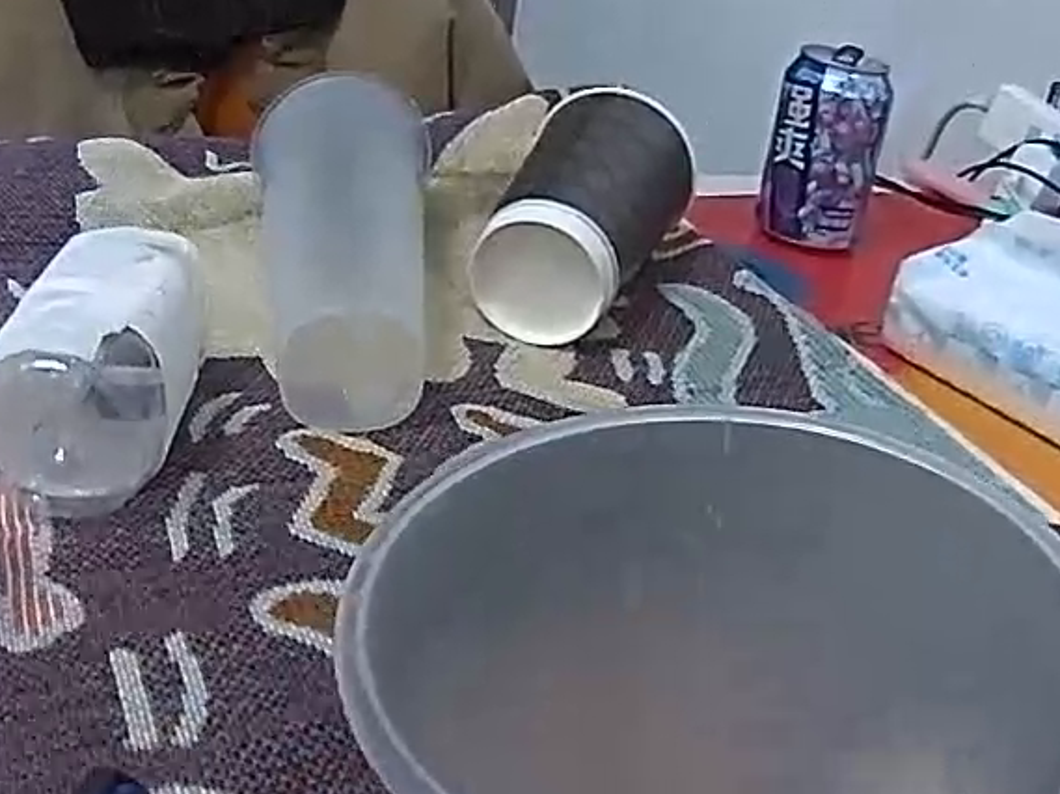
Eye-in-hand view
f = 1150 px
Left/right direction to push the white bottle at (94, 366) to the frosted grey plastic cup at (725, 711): right.
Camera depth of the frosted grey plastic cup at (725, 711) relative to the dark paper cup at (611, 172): closer.
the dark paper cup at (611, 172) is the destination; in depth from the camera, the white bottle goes farther
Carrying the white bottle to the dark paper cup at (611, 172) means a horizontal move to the right in the frame.
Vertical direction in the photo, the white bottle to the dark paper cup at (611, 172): up.
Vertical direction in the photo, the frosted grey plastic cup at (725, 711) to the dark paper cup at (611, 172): up.
